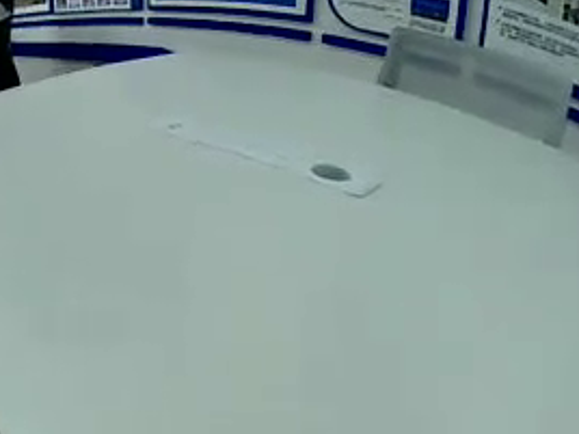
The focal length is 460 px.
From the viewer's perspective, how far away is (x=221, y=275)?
289 mm

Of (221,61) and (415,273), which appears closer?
(415,273)

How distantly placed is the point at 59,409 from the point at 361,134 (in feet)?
1.73

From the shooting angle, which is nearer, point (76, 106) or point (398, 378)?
point (398, 378)

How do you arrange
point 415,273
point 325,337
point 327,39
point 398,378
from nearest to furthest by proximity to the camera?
point 398,378, point 325,337, point 415,273, point 327,39

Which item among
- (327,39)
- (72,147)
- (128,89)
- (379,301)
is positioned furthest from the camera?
(327,39)

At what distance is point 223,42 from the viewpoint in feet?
8.40

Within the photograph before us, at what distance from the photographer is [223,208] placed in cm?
37.2

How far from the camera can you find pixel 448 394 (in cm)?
22.2

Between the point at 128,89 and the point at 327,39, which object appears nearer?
the point at 128,89

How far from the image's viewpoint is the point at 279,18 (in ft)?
7.57

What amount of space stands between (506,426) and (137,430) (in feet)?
0.62

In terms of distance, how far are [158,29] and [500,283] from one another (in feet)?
9.64

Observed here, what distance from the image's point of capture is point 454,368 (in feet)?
0.79

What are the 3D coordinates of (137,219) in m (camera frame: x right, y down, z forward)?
(-0.118, 0.000, 0.342)

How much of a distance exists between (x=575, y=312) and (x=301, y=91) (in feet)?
2.05

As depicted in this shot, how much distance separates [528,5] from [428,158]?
1.63 metres

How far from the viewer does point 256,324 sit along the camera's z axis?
25.2 cm

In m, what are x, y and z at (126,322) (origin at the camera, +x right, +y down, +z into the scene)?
(-0.091, 0.058, 0.238)

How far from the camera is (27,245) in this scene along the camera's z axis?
0.960 ft

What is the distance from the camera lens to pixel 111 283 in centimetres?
26.6

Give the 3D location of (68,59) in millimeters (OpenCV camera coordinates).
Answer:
(-1776, -1399, 3363)

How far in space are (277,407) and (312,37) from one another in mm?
2306
